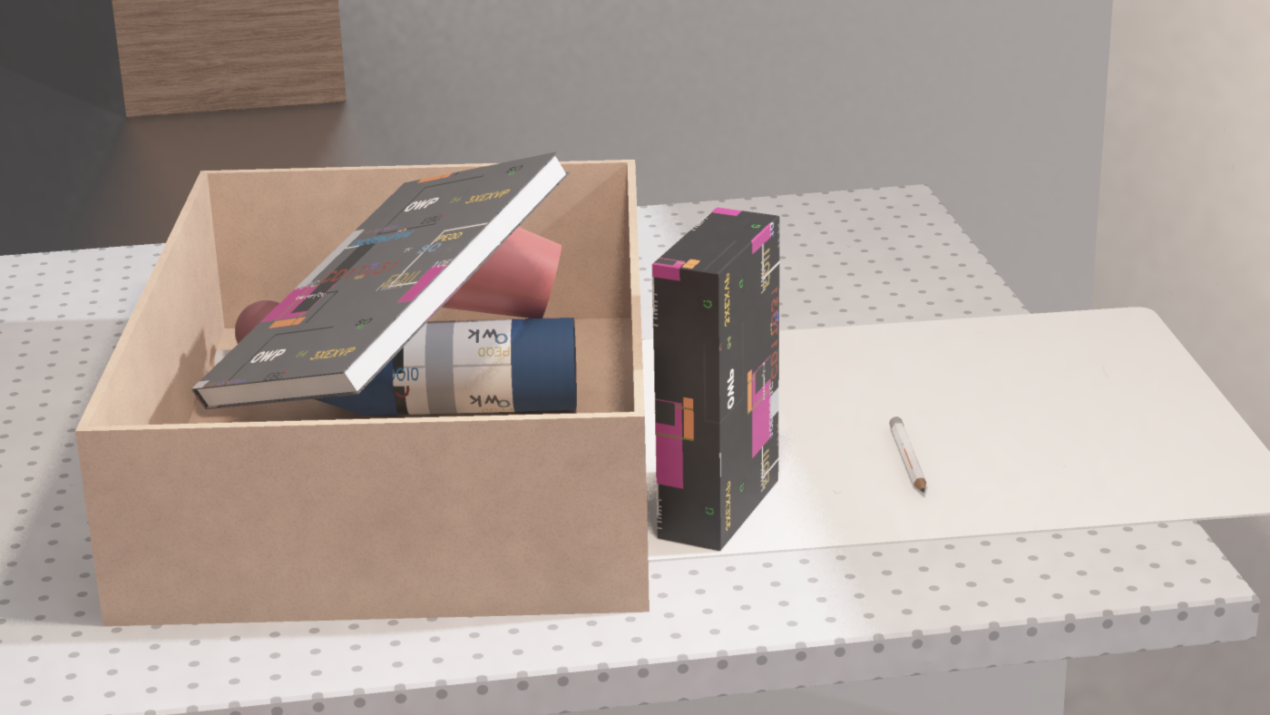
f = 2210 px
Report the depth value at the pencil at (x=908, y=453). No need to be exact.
1.4 m
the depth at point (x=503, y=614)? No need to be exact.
1.2 m
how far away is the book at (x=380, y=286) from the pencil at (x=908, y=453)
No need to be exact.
0.3 m
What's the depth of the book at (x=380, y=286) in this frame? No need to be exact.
1.3 m
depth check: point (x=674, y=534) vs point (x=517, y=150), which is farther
Point (x=517, y=150)
